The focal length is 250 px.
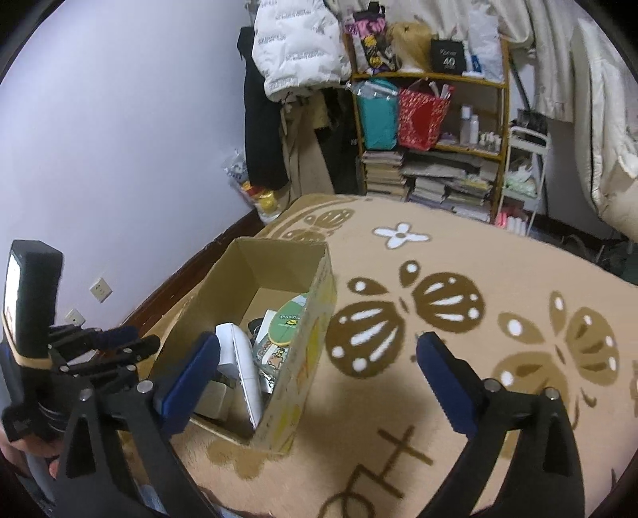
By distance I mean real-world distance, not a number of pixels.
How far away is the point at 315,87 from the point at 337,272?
87.3 cm

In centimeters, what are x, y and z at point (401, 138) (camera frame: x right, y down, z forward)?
(35.0, -53.3, 90.3)

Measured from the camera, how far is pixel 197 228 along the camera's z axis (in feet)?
3.738

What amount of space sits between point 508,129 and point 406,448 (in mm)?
1082

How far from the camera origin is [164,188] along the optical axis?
0.928 meters

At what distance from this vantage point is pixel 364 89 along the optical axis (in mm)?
835

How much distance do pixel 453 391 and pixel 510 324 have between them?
0.310 metres

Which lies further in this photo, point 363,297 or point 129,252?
point 129,252

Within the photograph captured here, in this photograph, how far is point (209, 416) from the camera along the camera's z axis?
234 mm

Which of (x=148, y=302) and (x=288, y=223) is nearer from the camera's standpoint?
(x=288, y=223)

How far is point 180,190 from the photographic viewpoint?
99.7 centimetres

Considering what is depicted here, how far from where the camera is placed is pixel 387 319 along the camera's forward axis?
331mm

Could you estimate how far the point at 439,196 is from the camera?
1044 mm

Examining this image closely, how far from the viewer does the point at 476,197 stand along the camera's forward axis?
96.5 cm

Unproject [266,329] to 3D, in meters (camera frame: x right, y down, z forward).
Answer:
(-0.067, 0.083, 0.303)

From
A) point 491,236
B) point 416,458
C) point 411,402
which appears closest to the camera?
point 416,458

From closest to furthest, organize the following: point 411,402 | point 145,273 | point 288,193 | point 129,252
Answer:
point 411,402
point 129,252
point 145,273
point 288,193

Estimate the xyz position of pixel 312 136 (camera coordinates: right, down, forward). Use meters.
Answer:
(-0.030, -0.595, 1.036)

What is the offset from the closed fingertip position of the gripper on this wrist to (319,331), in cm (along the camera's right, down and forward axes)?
(0.0, 4.7, 16.8)

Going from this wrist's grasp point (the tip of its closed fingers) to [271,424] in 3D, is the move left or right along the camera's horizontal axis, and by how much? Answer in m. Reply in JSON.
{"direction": "left", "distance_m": 0.041}

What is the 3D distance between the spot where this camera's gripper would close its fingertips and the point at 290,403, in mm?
135

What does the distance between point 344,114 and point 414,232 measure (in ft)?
3.112

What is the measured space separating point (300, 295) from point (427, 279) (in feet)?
0.673

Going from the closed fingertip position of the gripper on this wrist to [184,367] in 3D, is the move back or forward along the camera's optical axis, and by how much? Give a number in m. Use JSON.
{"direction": "back", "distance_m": 0.049}

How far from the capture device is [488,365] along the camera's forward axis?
0.243 m

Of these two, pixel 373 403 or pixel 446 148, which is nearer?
pixel 373 403

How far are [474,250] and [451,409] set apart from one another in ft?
1.369
